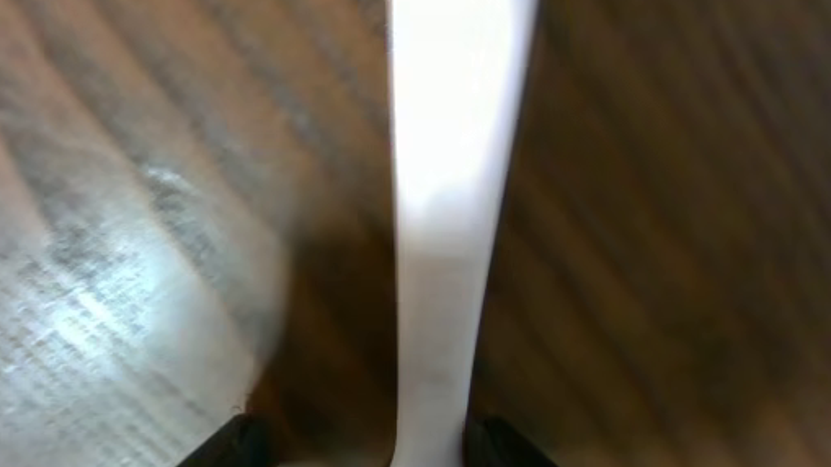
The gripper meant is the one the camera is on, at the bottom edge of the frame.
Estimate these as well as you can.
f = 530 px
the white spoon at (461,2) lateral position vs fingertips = 1.6 cm right
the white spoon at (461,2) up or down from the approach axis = up
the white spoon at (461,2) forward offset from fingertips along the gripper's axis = 1.8 cm
